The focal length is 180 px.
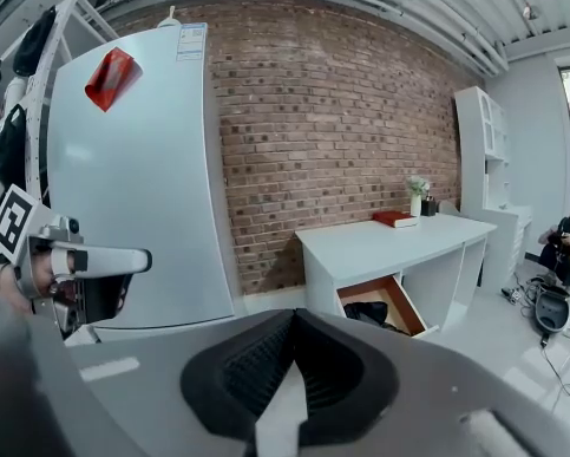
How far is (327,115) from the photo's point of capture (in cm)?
98.7

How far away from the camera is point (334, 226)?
115.7cm

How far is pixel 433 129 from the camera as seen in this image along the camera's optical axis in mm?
1140

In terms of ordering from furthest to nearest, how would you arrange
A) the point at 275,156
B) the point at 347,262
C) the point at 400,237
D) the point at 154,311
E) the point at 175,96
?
the point at 275,156, the point at 400,237, the point at 347,262, the point at 154,311, the point at 175,96

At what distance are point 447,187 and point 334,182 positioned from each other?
4.171 ft

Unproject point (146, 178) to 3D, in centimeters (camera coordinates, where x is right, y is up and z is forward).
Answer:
(-32.9, 11.4, 35.9)

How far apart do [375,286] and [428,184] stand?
31.58 inches

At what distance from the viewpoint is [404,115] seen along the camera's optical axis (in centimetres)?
106.7

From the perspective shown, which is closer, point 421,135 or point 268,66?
point 268,66

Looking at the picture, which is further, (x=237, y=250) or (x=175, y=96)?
(x=237, y=250)

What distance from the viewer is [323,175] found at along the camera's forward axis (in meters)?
1.074

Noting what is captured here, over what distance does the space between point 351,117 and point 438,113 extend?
1019 mm

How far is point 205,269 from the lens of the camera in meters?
0.440

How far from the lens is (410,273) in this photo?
1174 mm

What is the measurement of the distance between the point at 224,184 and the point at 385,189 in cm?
110.2

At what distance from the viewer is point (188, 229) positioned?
409 mm

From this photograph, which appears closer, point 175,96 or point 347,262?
point 175,96

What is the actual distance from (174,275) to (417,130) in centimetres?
178.9

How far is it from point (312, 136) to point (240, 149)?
1.446 feet

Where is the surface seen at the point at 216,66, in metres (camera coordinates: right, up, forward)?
(-0.425, 0.950, 0.800)

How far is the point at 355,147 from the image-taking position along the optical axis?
1065mm

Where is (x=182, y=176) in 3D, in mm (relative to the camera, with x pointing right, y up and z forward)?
(-242, 120, 380)

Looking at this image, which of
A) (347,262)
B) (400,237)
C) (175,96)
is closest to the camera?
(175,96)
